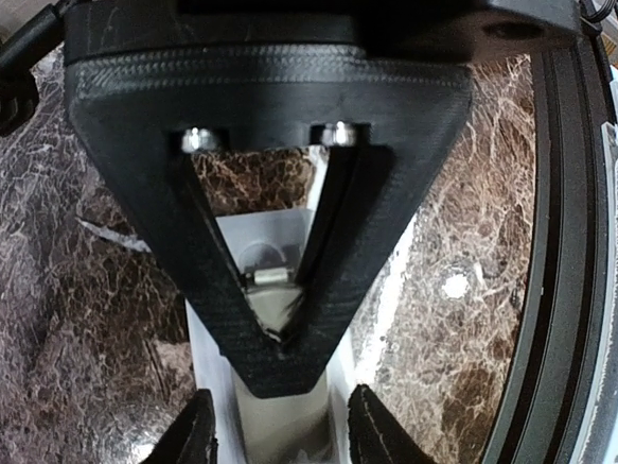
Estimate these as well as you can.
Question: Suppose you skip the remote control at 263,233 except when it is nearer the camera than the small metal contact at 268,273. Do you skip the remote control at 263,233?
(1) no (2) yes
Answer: 2

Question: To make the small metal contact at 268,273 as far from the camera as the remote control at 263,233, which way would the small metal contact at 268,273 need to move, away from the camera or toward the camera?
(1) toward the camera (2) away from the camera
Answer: 2

